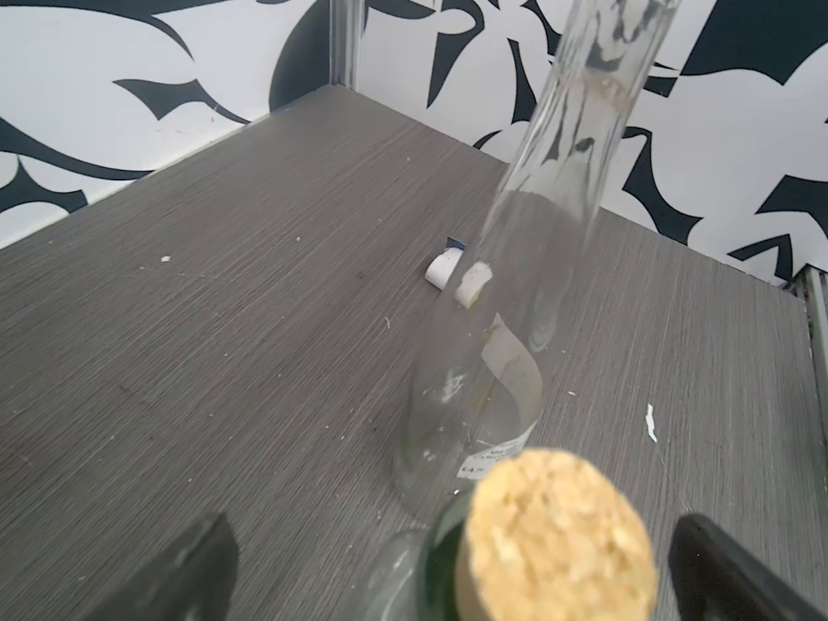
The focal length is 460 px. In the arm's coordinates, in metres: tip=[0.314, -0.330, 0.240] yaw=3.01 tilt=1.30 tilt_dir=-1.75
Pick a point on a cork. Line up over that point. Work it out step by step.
Cork: pixel (558, 555)
Where the gripper would land: below the image
Error right in the image ≈ 0.005 m
Error up in the image ≈ -0.017 m, ignoring height (the point only appears above the landing spot because of the viewpoint)
Image right, in the arm's axes = (cos(yaw), sin(yaw)) = (cos(3.01), sin(3.01)) = (-0.991, 0.131)
Image up, in the arm's axes = (-sin(yaw), cos(yaw)) = (-0.131, -0.991)
Move = error right · image right + error up · image up = 0.005 · (-0.991, 0.131) + (-0.017) · (-0.131, -0.991) = (-0.003, 0.018) m
Target = tip + move = (0.314, -0.330) + (-0.003, 0.018) = (0.311, -0.312) m
Length of the move = √((-0.003)² + 0.018²) = 0.018 m
Lined up to begin with (within 0.02 m)? 0.018 < 0.02, so yes
